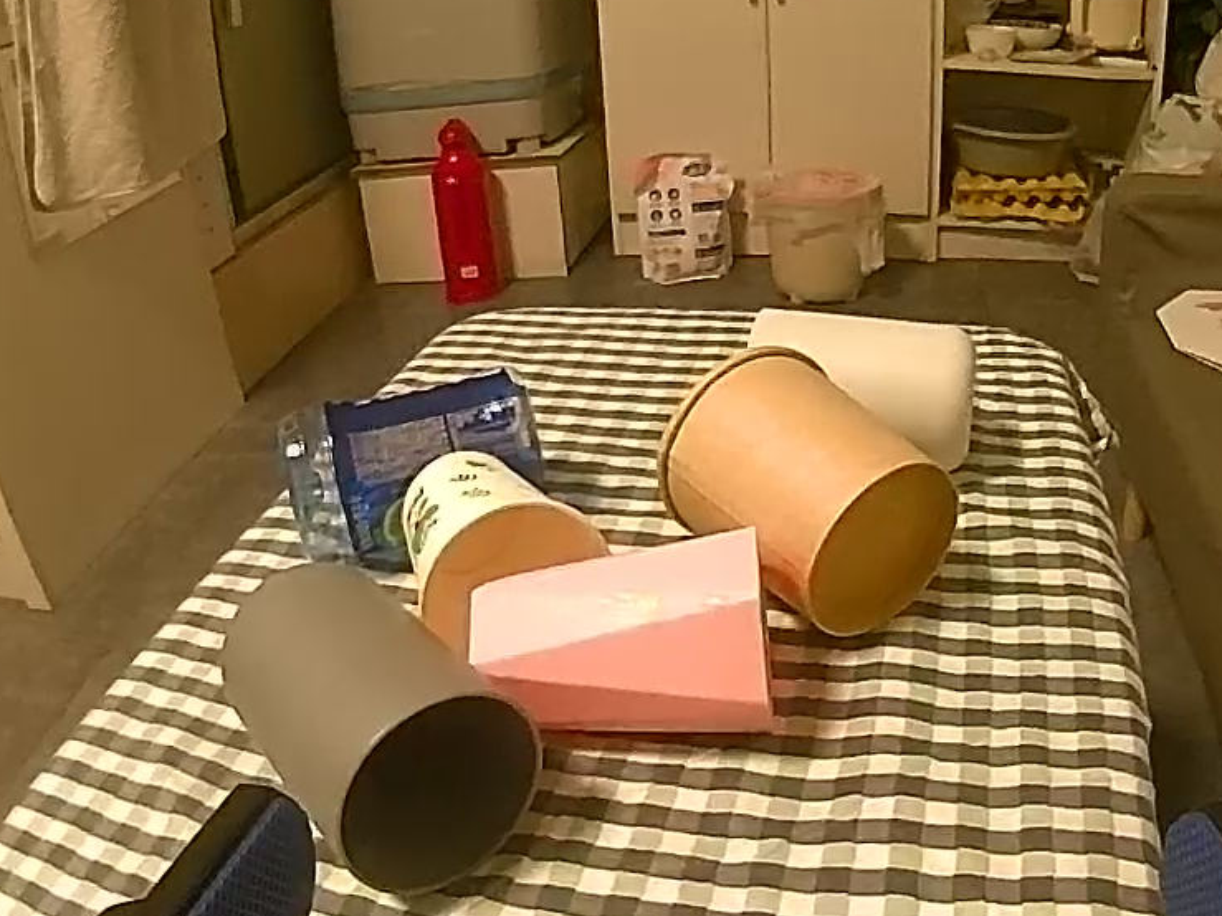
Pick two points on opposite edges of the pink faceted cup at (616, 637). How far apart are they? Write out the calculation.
True size ≈ 5.7 cm
Opposite edges: (607, 556), (628, 732)
Apparent size = √((628 − 607)² + (732 − 556)²) = 177 px
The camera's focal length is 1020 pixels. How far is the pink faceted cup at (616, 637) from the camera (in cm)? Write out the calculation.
Depth = focal length × true size / apparent size = 1020 × 5.7 / 177 = 32.8 cm
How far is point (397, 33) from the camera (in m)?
1.858
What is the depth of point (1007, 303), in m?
1.920
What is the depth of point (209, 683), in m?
0.359
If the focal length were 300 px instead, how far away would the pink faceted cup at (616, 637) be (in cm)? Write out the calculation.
Depth = focal length × true size / apparent size = 300 × 5.7 / 177 = 9.7 cm
